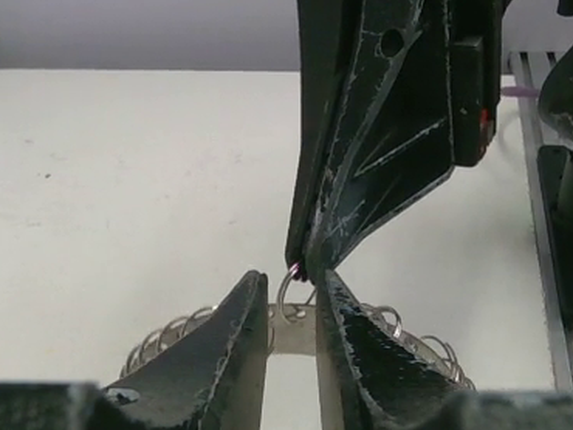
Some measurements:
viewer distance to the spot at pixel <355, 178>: 20 cm.
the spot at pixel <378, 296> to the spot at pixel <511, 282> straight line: 9 cm.
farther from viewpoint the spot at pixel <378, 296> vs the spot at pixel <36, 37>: The spot at pixel <36, 37>.
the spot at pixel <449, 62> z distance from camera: 21 cm.
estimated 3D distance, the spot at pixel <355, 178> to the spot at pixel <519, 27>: 56 cm.
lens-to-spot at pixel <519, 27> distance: 67 cm.
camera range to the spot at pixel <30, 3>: 78 cm.
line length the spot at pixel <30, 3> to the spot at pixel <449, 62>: 73 cm.
